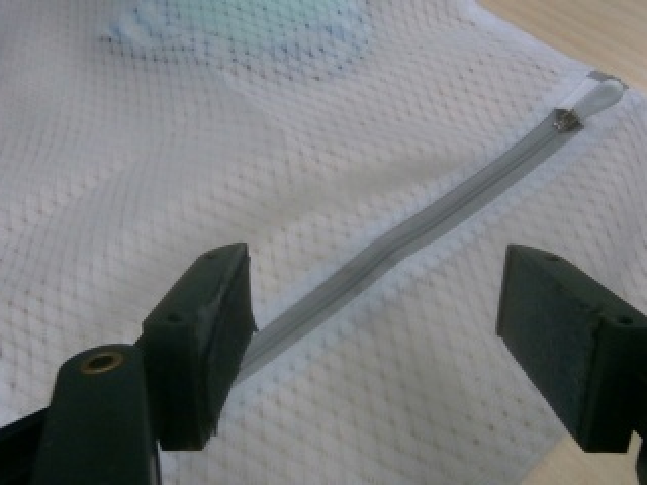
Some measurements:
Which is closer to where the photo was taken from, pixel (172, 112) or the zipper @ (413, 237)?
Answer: the zipper @ (413, 237)
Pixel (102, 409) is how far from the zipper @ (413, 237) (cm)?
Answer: 13.2 cm
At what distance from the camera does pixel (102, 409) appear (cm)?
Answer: 5.5 cm
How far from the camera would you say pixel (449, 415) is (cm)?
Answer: 14.0 cm
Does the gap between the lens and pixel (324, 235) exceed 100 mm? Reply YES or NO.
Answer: YES
